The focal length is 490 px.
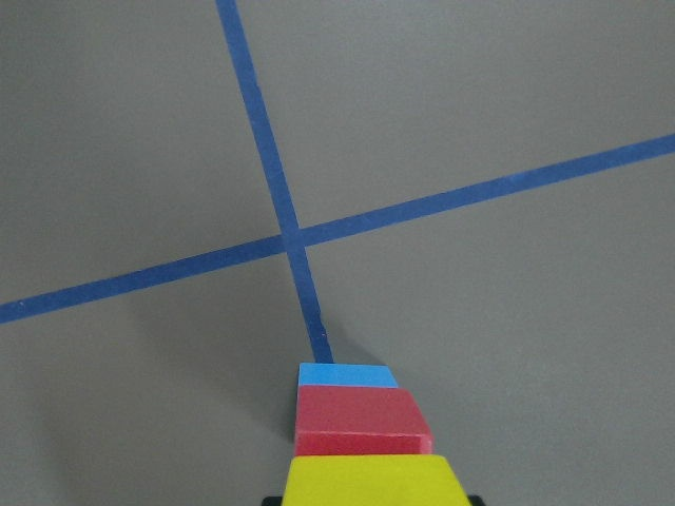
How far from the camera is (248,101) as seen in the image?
0.261 m

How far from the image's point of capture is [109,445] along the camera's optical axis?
0.889 feet

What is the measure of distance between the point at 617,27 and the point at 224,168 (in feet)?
0.748

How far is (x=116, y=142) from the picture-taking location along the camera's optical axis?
0.259 meters

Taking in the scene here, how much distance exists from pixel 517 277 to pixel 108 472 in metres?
0.253

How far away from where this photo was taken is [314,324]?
0.271 m

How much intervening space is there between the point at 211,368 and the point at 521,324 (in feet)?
0.575

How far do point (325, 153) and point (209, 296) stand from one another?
100 mm

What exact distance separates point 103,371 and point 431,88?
0.775 feet

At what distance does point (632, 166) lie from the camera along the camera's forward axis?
0.898ft

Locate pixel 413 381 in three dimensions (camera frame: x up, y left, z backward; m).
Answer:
(-0.071, -0.043, -0.276)

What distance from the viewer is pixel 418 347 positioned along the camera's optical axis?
27.5 centimetres

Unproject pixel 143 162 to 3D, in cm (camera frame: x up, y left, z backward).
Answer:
(4.9, 10.3, -26.0)

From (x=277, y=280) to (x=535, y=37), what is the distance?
0.193m

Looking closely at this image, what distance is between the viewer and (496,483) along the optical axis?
0.283m

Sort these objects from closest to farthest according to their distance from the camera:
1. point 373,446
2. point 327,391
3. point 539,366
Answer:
point 373,446
point 327,391
point 539,366

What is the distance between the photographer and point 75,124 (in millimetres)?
257

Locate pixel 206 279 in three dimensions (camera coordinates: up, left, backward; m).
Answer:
(-0.013, 0.071, -0.267)

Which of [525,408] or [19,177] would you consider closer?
[19,177]

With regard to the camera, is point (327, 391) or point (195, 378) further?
point (195, 378)

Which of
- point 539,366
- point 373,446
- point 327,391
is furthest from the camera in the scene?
point 539,366

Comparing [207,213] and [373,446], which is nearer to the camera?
[373,446]

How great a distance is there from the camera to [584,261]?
276 mm
